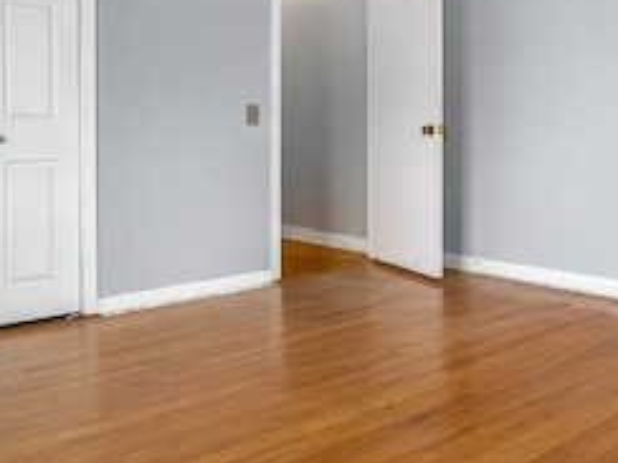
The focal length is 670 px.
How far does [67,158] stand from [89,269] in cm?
63

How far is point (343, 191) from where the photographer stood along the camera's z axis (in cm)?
577

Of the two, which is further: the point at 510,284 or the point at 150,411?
the point at 510,284

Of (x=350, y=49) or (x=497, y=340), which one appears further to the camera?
(x=350, y=49)

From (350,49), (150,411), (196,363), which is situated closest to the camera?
(150,411)

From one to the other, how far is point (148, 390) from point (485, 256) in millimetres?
2587

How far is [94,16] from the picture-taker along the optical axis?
12.1ft

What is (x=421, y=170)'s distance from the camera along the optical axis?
440cm

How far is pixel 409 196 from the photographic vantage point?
457 centimetres

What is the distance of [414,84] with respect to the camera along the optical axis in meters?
4.39

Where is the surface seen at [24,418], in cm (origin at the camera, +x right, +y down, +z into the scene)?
(-99, 64, 261)

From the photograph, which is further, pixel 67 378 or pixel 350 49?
pixel 350 49

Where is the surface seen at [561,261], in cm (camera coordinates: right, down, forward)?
(159, 18, 407)

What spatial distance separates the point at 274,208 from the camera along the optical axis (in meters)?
4.47

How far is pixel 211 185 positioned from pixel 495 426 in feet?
8.10

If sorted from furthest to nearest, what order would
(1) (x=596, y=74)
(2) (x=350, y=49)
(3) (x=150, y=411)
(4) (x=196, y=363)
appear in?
1. (2) (x=350, y=49)
2. (1) (x=596, y=74)
3. (4) (x=196, y=363)
4. (3) (x=150, y=411)

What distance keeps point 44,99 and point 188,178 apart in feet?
3.01

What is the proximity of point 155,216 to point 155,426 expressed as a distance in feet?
5.93

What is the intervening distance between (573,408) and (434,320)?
3.96 feet

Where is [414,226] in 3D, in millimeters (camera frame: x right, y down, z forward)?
(742, -55, 4557)

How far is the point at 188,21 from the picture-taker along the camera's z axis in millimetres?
4005

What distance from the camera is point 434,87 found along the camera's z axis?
4230 mm

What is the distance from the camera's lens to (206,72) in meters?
4.11
